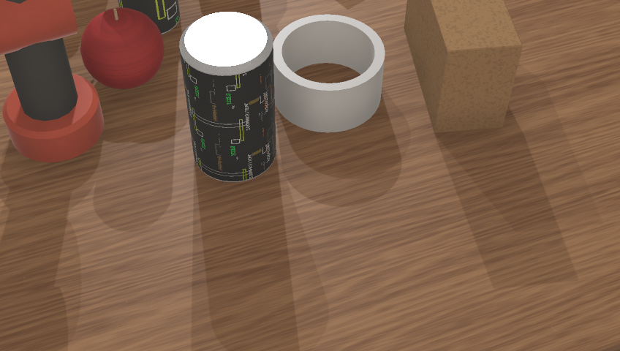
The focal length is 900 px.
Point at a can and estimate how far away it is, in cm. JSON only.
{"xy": [229, 95], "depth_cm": 62.9}
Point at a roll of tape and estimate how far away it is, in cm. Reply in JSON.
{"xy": [331, 48], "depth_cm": 78.3}
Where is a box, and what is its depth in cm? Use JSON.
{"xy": [463, 61], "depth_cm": 68.3}
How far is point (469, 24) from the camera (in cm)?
69.3
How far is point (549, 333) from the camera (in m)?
0.621
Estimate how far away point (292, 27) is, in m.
0.754
